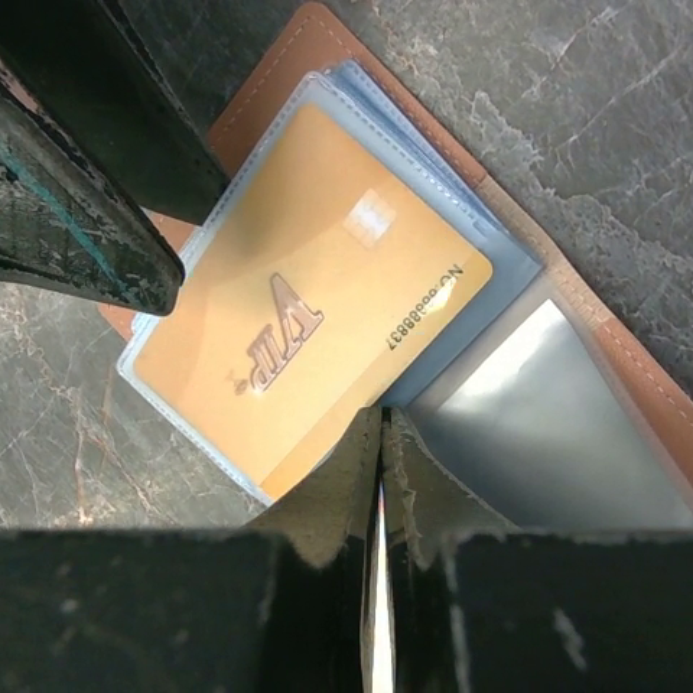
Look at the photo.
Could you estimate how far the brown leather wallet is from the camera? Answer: 14.4 cm or so.
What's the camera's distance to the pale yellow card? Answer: It's about 14.0 cm away.
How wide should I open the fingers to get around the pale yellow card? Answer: It's about 5.4 cm across.
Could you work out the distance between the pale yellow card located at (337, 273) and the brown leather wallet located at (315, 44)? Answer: Around 5.4 cm.
